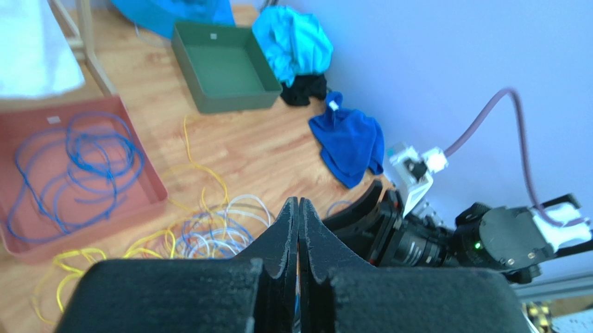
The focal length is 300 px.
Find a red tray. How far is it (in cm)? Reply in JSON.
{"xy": [34, 251], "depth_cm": 34.4}
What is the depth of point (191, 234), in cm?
48.7
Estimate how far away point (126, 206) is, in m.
0.463
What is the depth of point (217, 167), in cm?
57.0
